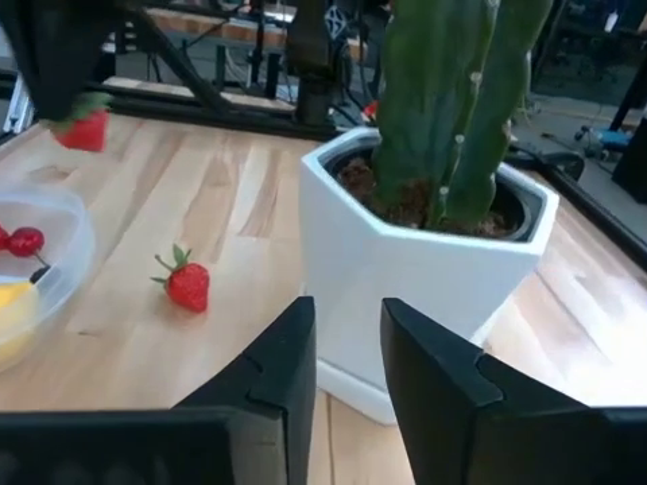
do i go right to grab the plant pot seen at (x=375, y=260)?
yes
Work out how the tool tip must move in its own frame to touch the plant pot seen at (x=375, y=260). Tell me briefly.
Move 15mm right, 22mm down and 88mm forward.
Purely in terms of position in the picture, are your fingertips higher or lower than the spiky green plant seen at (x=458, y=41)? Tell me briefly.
The fingertips are lower in the picture.
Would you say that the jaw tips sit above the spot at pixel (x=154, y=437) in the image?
Yes.
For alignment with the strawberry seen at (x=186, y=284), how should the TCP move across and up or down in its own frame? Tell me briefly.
Go 103mm left and 81mm down.
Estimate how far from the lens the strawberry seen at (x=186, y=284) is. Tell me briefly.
312mm, roughly.
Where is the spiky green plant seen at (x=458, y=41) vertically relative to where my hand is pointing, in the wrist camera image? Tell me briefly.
Move 71mm up.
